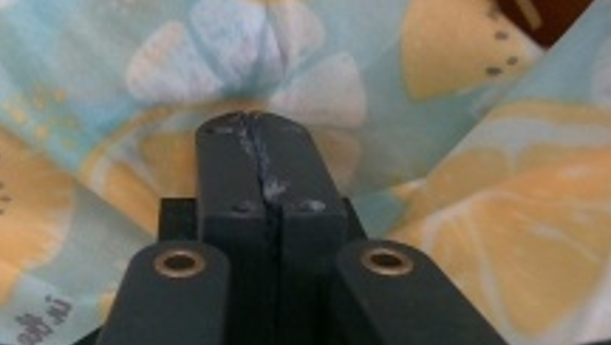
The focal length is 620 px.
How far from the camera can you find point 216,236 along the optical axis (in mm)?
79

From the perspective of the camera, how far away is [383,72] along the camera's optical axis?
119 millimetres

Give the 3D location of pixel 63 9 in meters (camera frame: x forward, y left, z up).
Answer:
(0.110, 0.046, 0.031)

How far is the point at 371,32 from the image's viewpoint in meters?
0.12

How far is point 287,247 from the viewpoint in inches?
3.13

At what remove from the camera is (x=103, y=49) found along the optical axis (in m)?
0.11

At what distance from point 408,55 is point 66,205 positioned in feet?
0.22

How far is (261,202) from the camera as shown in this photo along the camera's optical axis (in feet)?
0.27

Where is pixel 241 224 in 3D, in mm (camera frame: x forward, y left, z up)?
(79, 8, -7)

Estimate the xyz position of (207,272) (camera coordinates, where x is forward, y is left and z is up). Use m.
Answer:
(0.070, 0.011, -0.011)

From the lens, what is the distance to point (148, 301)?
6.4 centimetres

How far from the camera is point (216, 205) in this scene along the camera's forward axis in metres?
0.08

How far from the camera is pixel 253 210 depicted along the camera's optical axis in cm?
8.0
